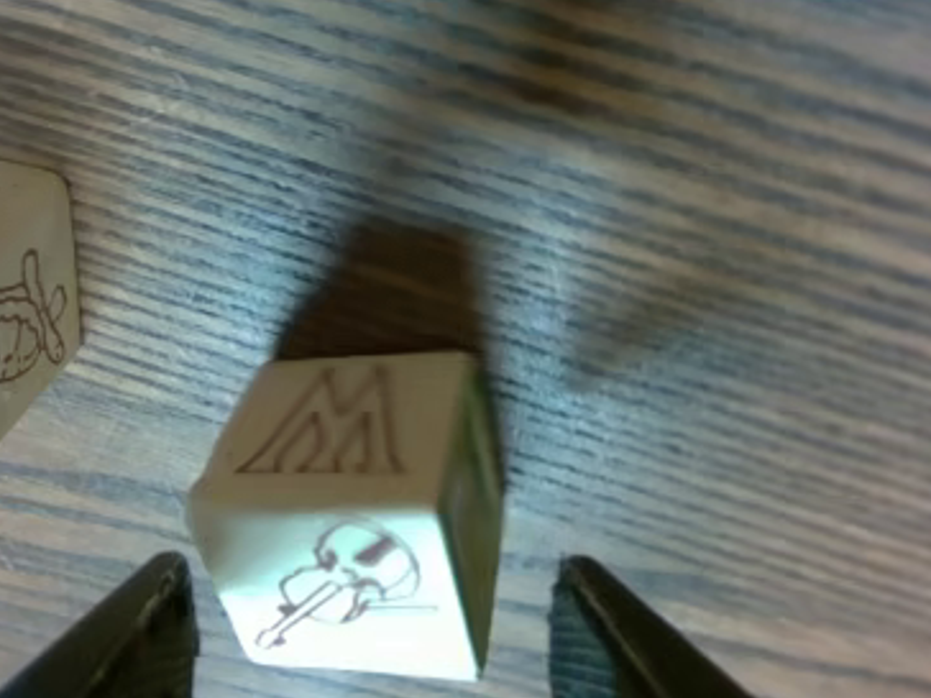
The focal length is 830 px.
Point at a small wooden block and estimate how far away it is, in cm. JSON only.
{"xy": [344, 499], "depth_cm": 8.9}
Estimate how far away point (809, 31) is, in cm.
8.3
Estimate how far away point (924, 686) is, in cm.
12.5
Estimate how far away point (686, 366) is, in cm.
10.5
